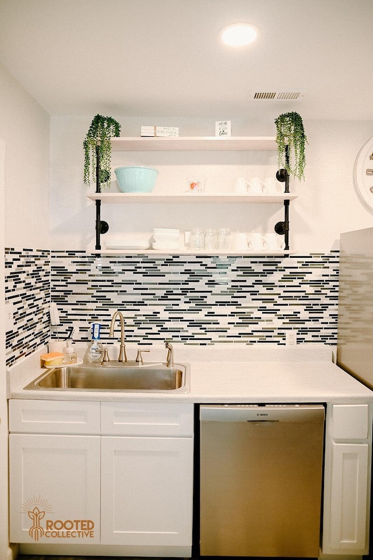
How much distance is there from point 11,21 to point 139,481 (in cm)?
211

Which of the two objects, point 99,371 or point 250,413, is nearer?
point 250,413

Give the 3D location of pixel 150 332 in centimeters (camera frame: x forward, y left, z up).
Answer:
(258, 24, -34)

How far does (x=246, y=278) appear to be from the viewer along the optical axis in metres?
2.56

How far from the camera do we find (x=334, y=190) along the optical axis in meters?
2.56

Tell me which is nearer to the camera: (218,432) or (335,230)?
(218,432)

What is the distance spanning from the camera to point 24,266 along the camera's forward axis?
2.18 metres

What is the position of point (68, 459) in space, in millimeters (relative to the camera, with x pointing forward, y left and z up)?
(1964, 589, -894)

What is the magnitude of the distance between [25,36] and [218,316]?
1802mm

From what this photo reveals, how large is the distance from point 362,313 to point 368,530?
1097 mm

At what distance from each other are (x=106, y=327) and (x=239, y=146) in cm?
143

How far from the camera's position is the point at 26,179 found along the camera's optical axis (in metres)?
2.20

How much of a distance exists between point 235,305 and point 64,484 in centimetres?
140

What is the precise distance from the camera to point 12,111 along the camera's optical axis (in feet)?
6.67

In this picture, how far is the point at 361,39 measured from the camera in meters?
1.66

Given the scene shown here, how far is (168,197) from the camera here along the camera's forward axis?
7.58 ft

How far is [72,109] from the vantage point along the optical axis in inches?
95.5

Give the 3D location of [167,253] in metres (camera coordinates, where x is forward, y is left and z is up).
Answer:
(2.32, 0.11, 0.16)

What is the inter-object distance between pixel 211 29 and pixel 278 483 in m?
2.06

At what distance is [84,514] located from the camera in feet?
6.45

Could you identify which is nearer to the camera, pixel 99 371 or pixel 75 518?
pixel 75 518
